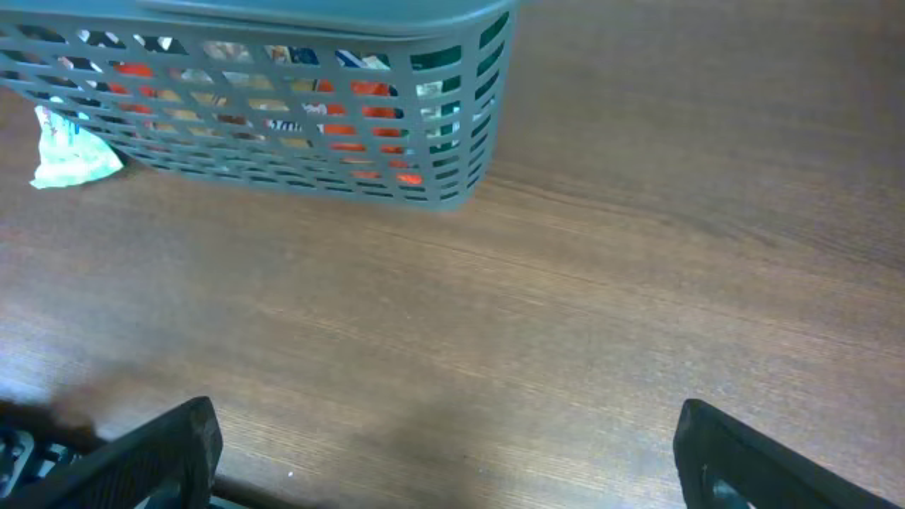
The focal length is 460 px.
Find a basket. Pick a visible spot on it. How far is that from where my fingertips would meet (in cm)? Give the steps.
Where the fingertips would meet: pixel (447, 421), depth ≈ 9.5 cm
Basket: pixel (283, 85), depth ≈ 25.2 cm
Ahead = object depth − fingertip depth = 25.2 − 9.5 = 15.7 cm
Right of the fingertips ≈ -9.1 cm
Down from the fingertips ≈ -12.7 cm
Distance = √(ahead² + right² + down²) = √(15.7² + (-9.1)² + (-12.7)²) = 22.1 cm
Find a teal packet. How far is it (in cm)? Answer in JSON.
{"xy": [71, 149], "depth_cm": 47.5}
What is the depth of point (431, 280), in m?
0.427
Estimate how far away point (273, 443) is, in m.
0.390
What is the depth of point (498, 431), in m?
0.378
